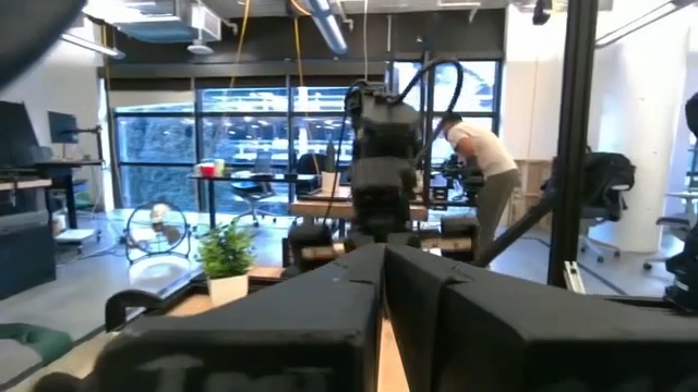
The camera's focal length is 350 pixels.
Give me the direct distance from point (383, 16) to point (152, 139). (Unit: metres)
3.512 m
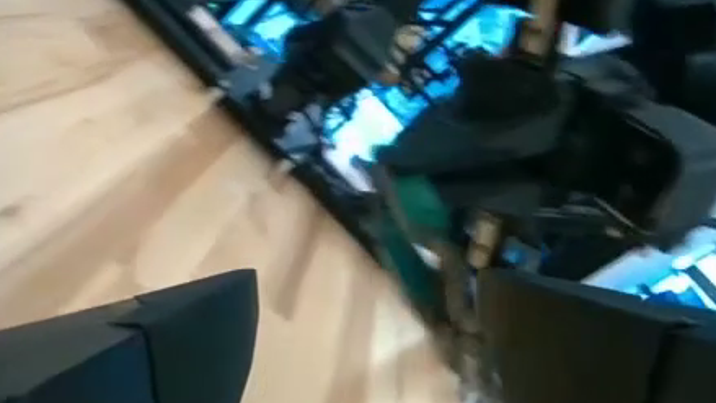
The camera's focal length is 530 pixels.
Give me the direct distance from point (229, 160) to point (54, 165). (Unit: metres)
0.196 m
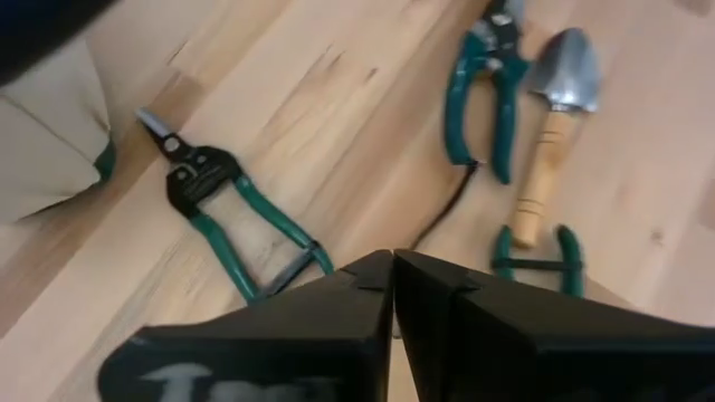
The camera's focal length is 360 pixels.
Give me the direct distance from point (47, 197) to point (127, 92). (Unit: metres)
0.084 m
